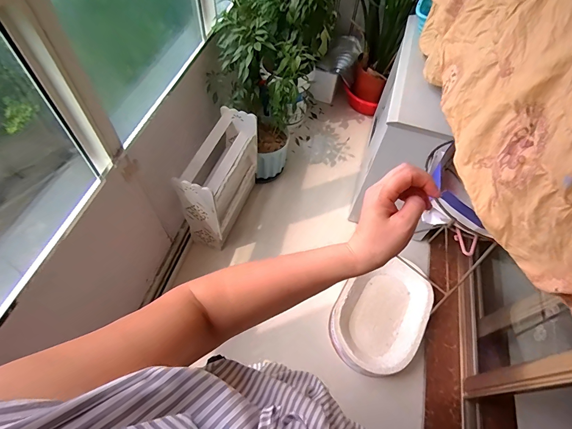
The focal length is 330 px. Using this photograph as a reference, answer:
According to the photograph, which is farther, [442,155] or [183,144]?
[183,144]

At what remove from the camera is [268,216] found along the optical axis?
1.767 metres

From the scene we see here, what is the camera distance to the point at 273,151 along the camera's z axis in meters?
1.702

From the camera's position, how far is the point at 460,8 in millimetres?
882

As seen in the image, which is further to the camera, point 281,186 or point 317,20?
point 281,186

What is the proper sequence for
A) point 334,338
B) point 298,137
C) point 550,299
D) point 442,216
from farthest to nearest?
point 298,137 > point 334,338 > point 550,299 > point 442,216

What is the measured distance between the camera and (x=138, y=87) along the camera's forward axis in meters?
1.158

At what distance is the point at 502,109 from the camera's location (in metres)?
0.675

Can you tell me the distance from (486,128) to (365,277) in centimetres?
101.0

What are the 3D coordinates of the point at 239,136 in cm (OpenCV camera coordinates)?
(-21.0, -35.2, 151.1)

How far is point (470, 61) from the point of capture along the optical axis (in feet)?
2.555

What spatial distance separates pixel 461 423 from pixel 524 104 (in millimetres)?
1269

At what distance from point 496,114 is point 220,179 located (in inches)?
40.64

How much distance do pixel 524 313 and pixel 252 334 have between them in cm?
104.3

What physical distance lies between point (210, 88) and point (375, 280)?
3.791ft

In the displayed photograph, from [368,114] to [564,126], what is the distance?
1.698 meters

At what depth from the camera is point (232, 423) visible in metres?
0.255

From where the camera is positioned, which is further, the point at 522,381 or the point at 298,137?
the point at 298,137

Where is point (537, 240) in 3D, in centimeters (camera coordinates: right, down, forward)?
(48.8, 5.0, 64.8)

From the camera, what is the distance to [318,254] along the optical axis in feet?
1.274

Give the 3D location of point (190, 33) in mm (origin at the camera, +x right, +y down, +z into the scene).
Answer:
(-403, -762, 1406)

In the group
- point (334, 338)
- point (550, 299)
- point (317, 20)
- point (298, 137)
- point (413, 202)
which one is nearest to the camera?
point (413, 202)

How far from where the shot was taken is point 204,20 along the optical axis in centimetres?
140.3
